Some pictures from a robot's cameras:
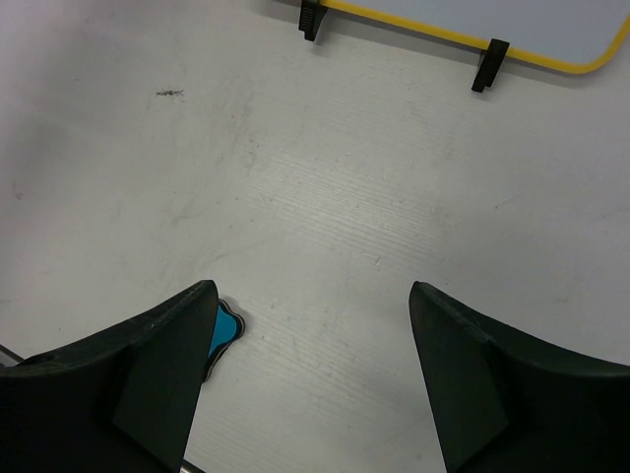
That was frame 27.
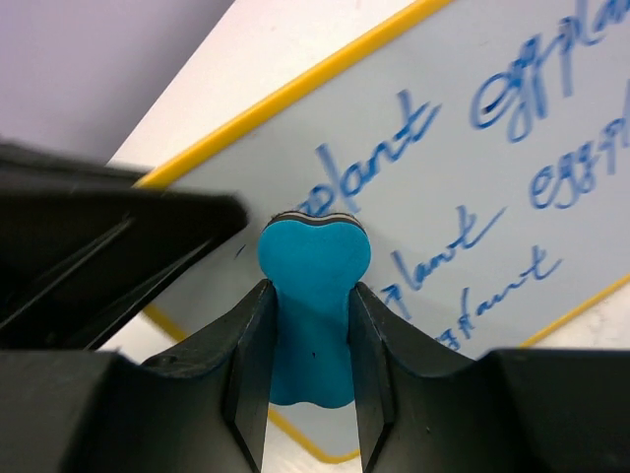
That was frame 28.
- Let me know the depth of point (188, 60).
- 20.6 inches
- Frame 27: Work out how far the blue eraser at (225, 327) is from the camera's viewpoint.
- 12.0 inches
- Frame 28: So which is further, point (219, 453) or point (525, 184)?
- point (525, 184)
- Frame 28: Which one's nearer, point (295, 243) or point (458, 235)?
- point (295, 243)
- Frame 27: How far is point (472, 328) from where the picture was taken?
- 3.7 inches
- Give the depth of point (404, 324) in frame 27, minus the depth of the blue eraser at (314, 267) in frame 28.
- 6.4 inches
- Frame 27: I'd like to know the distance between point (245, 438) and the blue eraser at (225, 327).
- 3.7 inches
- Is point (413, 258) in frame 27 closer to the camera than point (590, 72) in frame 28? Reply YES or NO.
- NO
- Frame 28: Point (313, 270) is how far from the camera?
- 5.2 inches
